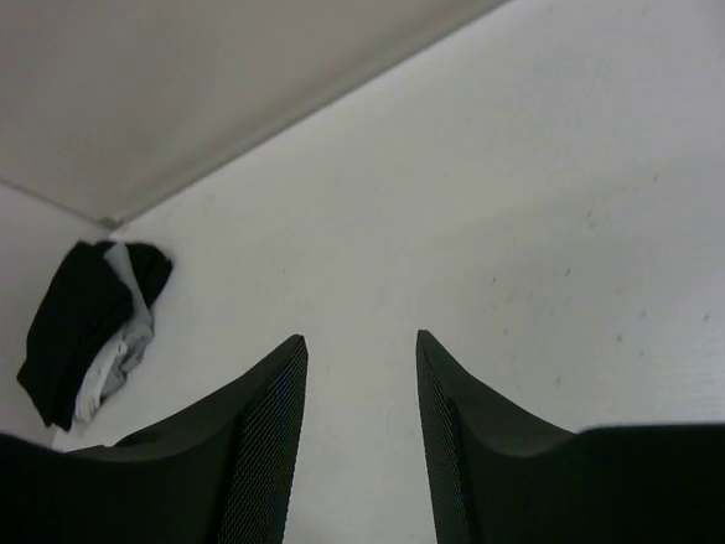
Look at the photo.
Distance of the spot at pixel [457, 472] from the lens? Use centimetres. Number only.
7.3

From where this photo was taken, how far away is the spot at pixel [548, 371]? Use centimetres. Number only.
30.3

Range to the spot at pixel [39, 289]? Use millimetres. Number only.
809

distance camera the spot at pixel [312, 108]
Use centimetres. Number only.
59.6

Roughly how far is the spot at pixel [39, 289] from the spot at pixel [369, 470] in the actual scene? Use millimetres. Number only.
712

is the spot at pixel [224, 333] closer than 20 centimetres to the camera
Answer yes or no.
no

